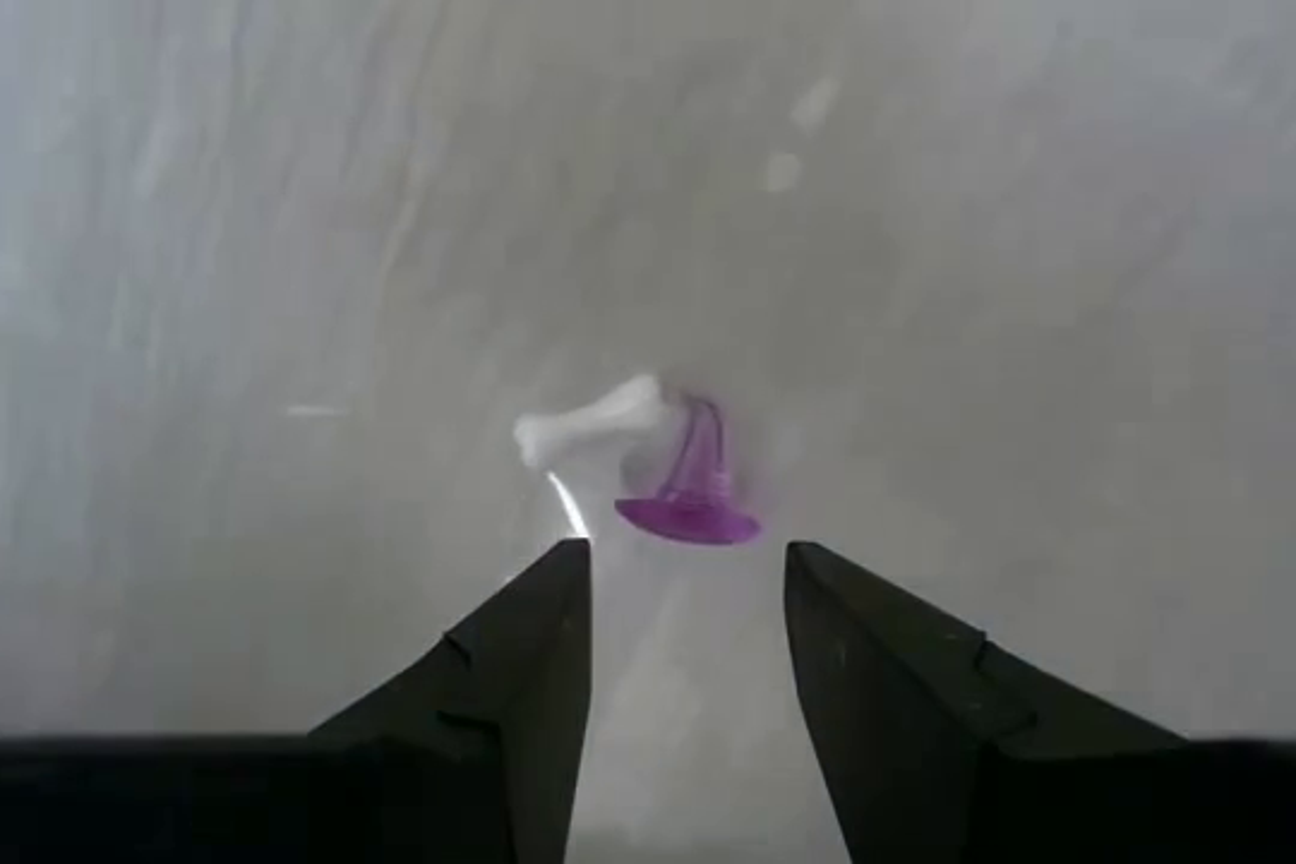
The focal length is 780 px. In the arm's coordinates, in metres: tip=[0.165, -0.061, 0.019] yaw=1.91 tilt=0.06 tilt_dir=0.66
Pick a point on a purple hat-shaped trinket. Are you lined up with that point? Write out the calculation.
Purple hat-shaped trinket: at (685, 490)
Going straight down, the gripper lands at: (679, 498)
Gap right in the image ≈ 0.000 m
Gap up in the image ≈ 0.000 m
Image right, in the arm's axes = (cos(yaw), sin(yaw)) = (cos(1.91), sin(1.91)) = (-0.333, 0.943)
Image up, in the arm's axes = (-sin(yaw), cos(yaw)) = (-0.943, -0.333)
Move = gap right × image right + gap up × image up = 0.000 × (-0.333, 0.943) + 0.000 × (-0.943, -0.333) = (0.000, 0.000) m
New position = tip + move = (0.165, -0.061) + (0.000, 0.000) = (0.165, -0.061) m
Distance to move = √(0.000² + 0.000²) = 0.000 m
Lined up (within 0.02 m)? 0.000 < 0.02, so yes
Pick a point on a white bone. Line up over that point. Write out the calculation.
White bone: at (584, 430)
Going straight down, the gripper lands at: (679, 498)
Gap right in the image ≈ -0.016 m
Gap up in the image ≈ 0.011 m
Image right, in the arm's axes = (cos(yaw), sin(yaw)) = (cos(1.91), sin(1.91)) = (-0.333, 0.943)
Image up, in the arm's axes = (-sin(yaw), cos(yaw)) = (-0.943, -0.333)
Move = gap right × image right + gap up × image up = -0.016 × (-0.333, 0.943) + 0.011 × (-0.943, -0.333) = (-0.005, -0.019) m
New position = tip + move = (0.165, -0.061) + (-0.005, -0.019) = (0.160, -0.080) m
Distance to move = √((-0.005)² + (-0.019)²) = 0.01965 m
Already lined up (within 0.02 m)? 0.01965 < 0.02, so yes
